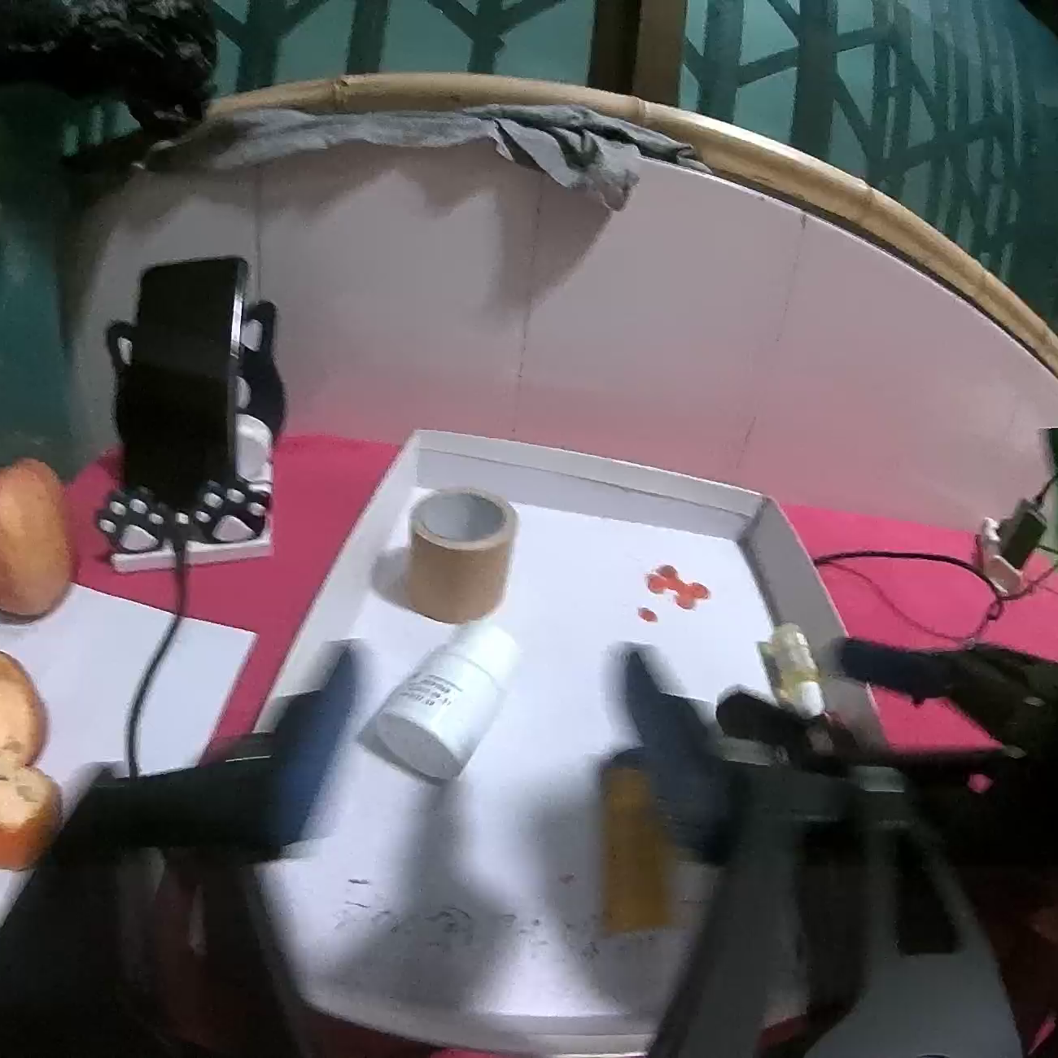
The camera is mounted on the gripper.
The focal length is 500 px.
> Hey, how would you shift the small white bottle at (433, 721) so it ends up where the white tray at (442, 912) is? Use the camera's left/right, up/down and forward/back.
0.3 centimeters to the right, 6.6 centimeters down and 2.6 centimeters back
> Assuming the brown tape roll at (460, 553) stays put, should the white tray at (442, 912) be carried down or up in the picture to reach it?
up
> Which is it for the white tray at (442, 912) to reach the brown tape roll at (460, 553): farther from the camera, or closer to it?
farther
